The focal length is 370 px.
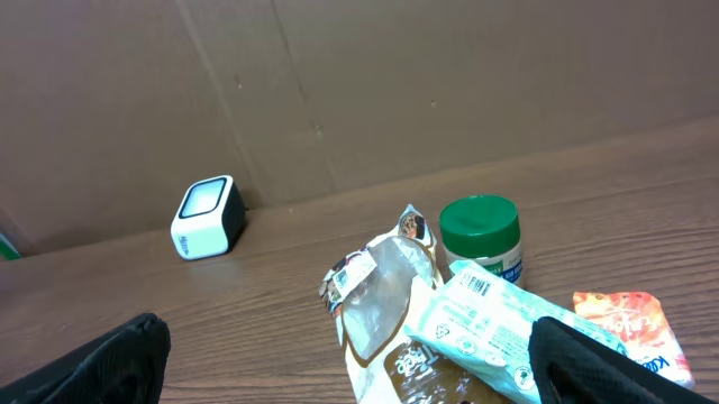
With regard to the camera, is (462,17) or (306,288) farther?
(462,17)

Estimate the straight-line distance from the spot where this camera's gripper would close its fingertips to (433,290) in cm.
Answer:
20.6

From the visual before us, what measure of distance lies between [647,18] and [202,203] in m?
0.69

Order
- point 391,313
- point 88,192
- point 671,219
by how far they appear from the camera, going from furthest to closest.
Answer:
point 88,192 > point 671,219 > point 391,313

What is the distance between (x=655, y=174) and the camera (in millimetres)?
438

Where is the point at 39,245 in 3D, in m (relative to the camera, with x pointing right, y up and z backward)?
(-0.763, -0.108, -0.870)

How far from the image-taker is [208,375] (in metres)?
0.35

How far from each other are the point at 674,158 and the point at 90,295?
0.86m

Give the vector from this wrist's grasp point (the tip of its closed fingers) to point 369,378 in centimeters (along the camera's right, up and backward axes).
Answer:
(1.0, -9.7, -17.4)

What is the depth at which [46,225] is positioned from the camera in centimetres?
83.1

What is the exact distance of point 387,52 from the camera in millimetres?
545

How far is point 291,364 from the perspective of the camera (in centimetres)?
33.5

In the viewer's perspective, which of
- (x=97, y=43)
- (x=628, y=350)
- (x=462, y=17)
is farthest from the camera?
(x=97, y=43)

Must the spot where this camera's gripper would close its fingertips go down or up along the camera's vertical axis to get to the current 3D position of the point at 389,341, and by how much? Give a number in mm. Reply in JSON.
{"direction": "down", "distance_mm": 72}

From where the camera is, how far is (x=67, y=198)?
784mm

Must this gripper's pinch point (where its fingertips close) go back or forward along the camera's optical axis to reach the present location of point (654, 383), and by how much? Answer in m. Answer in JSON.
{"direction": "back", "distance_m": 0.034}

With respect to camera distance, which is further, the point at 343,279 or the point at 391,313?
the point at 343,279

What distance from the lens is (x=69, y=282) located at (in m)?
0.64

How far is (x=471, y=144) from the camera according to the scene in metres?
0.59

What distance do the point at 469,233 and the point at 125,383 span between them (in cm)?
25.6

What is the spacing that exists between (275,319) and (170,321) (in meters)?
0.15

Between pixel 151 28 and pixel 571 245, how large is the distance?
0.67m

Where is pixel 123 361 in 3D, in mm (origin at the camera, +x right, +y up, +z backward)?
(-50, -35, -77)

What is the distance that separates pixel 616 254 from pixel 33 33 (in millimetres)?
897

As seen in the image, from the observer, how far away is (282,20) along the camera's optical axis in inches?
21.37

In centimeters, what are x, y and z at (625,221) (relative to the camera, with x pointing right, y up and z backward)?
(28.1, -2.2, -37.8)

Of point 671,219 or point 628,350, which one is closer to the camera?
point 628,350
